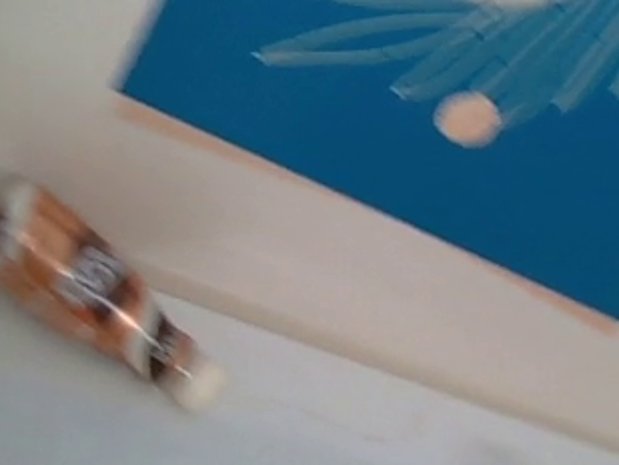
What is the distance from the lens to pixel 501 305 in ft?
1.899

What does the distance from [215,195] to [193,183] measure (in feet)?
0.053

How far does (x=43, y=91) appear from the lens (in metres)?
0.459

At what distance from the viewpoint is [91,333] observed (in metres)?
0.461

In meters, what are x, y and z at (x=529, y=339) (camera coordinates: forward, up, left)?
(0.603, -0.084, -0.172)

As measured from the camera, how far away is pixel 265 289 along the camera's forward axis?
0.563m

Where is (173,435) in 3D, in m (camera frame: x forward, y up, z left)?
(0.476, -0.121, 0.080)

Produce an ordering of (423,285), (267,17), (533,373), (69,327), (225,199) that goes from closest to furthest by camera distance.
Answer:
(267,17) → (69,327) → (225,199) → (423,285) → (533,373)

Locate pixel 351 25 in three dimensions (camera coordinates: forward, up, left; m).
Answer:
(0.433, 0.114, -0.024)

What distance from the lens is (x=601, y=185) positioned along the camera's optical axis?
0.506 meters

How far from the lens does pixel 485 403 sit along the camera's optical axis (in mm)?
649

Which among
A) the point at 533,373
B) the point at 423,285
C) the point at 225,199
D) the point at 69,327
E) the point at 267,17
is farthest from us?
the point at 533,373

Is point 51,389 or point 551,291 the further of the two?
point 551,291

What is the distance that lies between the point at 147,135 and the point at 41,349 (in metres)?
0.139

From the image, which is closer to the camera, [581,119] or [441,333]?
[581,119]

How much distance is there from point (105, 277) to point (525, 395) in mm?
371

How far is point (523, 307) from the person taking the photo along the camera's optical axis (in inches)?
22.87

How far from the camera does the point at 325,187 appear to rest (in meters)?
0.506

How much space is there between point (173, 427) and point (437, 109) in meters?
0.247

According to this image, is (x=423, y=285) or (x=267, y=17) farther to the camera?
(x=423, y=285)

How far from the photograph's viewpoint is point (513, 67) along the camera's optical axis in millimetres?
450

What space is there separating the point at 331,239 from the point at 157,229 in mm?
114

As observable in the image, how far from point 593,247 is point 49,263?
35.7 cm
